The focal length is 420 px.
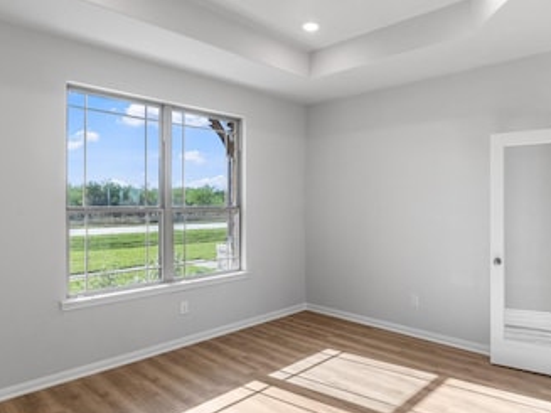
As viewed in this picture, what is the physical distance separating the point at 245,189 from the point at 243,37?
5.75 feet

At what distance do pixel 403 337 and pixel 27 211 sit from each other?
3696 mm

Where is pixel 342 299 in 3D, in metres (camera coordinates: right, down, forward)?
(0.89, 1.18, 5.20)

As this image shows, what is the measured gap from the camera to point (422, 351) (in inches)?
156

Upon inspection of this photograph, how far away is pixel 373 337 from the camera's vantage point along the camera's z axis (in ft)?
14.5

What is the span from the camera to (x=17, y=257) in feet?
11.1

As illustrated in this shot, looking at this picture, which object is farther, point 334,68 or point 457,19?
point 334,68

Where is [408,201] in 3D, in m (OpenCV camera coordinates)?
(1.51, -0.05, 4.50)

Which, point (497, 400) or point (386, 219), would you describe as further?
point (386, 219)

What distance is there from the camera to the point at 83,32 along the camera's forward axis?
135 inches

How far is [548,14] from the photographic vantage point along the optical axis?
8.94 ft

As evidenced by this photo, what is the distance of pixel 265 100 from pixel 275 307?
2.57 meters

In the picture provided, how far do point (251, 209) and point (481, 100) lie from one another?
2.75 m

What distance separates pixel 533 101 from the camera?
3518 millimetres

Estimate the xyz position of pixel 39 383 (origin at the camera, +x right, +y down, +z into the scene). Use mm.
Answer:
(-1800, 1384, 3462)

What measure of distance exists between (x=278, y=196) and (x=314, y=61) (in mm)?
1706

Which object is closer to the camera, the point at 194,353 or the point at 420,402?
the point at 420,402

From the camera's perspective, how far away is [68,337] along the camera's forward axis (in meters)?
3.63

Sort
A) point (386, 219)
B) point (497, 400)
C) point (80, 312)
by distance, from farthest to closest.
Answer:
1. point (386, 219)
2. point (80, 312)
3. point (497, 400)

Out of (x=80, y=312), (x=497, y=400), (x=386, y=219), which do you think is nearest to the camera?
(x=497, y=400)

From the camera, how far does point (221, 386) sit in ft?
11.0

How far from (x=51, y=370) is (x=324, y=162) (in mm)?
3573

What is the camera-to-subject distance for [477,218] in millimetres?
3910
